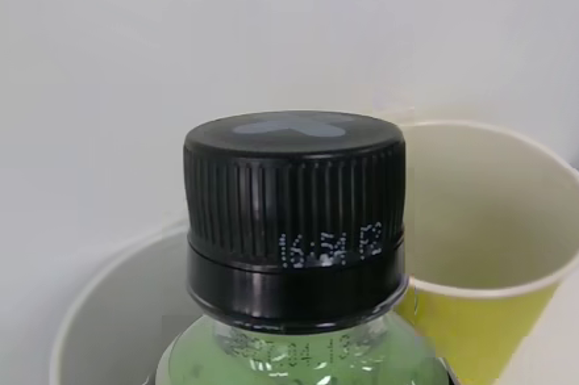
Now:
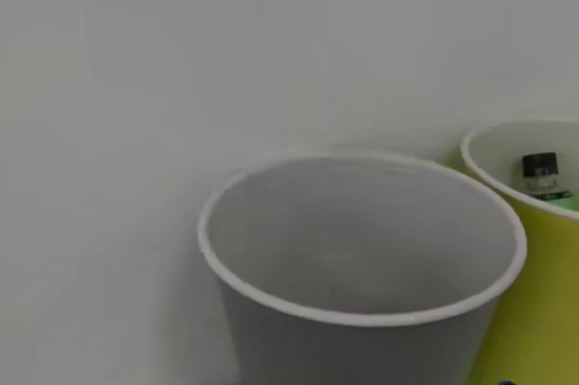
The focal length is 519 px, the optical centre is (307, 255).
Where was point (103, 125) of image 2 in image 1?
out of view
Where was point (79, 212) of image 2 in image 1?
out of view
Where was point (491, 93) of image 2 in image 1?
[355, 112]
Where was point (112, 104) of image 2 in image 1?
out of view
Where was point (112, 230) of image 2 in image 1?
out of view
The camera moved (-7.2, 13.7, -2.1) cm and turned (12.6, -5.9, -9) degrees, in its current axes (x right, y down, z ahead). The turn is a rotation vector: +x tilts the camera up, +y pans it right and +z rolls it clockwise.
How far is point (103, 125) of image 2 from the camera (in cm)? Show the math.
In image 1: out of view, so can't triangulate
Depth ≈ 34.0 cm
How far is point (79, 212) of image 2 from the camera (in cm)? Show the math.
In image 1: out of view, so can't triangulate
Depth ≈ 35.7 cm
